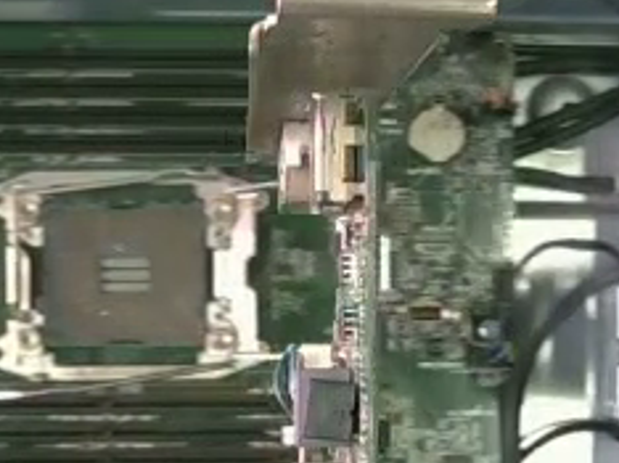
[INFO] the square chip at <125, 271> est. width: 6.1 centimetres
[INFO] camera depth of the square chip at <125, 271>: 37.7 centimetres
